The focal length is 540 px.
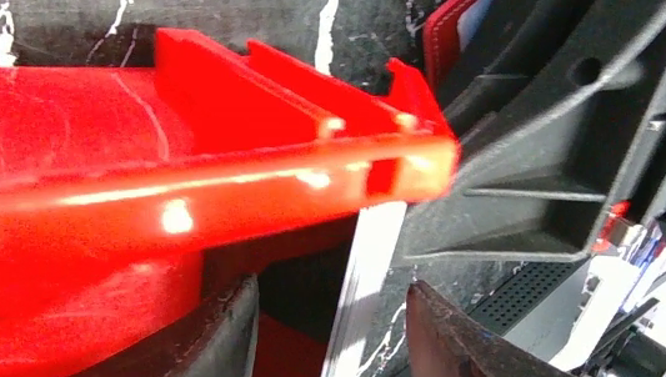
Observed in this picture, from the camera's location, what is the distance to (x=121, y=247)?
0.06 metres

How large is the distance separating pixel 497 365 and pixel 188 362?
4.9 cm

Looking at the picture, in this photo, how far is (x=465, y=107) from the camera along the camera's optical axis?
16.8 cm

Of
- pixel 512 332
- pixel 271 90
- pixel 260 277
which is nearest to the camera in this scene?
pixel 271 90

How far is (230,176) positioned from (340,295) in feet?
0.22

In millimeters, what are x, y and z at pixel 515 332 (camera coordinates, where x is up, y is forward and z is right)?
(-87, 319, 110)

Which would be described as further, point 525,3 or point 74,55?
point 525,3

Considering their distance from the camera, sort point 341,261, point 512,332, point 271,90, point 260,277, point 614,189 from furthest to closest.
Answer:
1. point 512,332
2. point 614,189
3. point 260,277
4. point 341,261
5. point 271,90

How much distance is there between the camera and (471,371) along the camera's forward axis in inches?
3.17

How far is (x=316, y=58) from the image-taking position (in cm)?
17.0

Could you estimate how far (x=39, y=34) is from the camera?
0.389ft

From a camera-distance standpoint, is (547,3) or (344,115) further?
(547,3)

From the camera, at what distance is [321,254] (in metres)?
0.12

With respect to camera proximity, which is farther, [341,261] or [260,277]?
[260,277]

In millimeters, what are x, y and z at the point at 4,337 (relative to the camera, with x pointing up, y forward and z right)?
(-38, 134, -83)

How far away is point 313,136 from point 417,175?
0.02 meters

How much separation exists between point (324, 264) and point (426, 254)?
2.03 inches

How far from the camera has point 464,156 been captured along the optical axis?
0.16m

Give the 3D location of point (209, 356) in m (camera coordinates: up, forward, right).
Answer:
(-0.029, 0.092, -0.021)

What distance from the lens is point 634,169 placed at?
17.1 centimetres

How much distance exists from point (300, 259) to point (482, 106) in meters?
0.08

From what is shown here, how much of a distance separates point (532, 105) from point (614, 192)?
0.04m

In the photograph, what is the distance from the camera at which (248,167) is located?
0.07 m
